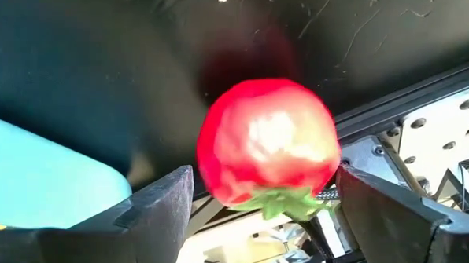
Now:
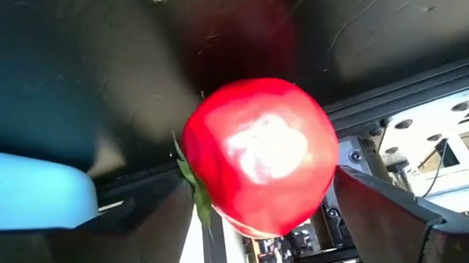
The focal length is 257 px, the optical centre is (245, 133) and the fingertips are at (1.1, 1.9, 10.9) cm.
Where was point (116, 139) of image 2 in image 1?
[148, 148]
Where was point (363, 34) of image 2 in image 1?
[373, 39]
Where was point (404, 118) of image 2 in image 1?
[417, 117]
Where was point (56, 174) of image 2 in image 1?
[100, 173]
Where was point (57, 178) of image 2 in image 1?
[101, 177]
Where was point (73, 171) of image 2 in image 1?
[114, 173]
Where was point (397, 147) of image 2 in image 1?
[414, 156]
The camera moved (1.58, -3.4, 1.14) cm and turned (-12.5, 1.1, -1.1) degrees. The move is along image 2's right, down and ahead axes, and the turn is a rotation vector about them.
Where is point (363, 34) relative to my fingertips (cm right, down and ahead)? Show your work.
In image 1: (373, 39)
Lens distortion: small
With the camera's turn undone = (373, 39) rotated by (12.5, -1.1, 1.1) degrees = (383, -27)
Parallax in y = -27 - 34 = -61 px
Pixels from centre = -27 - 133 = -160 px
Depth = (focal length * move down - pixels from centre * move ahead) / parallax = (257 * (-3.4) - (-160) * 1.14) / (-61) = (-873.8 - (-182.4)) / (-61) = -691.4 / (-61) = 11.3 cm
Right of the camera = (x - centre x) * depth / focal length = (363 - 245) * 11.3 / 257 = 5.2 cm
Down from the camera = (y - centre y) * depth / focal length = (34 - 133) * 11.3 / 257 = -4.4 cm
Offset = (right, down, depth) - fingertips = (5.2, -4.4, 11.3) - (1.1, 1.9, 10.9) = (4.1, -6.3, 0.4) cm
Is that point where the fingertips would close? no
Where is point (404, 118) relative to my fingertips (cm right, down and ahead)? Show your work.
In image 1: (417, 117)
Lens distortion: small
With the camera's turn undone = (417, 117) rotated by (12.5, -1.1, 1.1) degrees = (417, 63)
Parallax in y = 63 - 118 = -55 px
Pixels from centre = 63 - 133 = -70 px
Depth = (focal length * move down - pixels from centre * move ahead) / parallax = (257 * (-3.4) - (-70) * 1.14) / (-55) = (-873.8 - (-79.8)) / (-55) = -794 / (-55) = 14.4 cm
Right of the camera = (x - centre x) * depth / focal length = (404 - 245) * 14.4 / 257 = 8.9 cm
Down from the camera = (y - centre y) * depth / focal length = (118 - 133) * 14.4 / 257 = -0.8 cm
Offset = (right, down, depth) - fingertips = (8.9, -0.8, 14.4) - (1.1, 1.9, 10.9) = (7.8, -2.7, 3.5) cm
Is that point where the fingertips would close? no
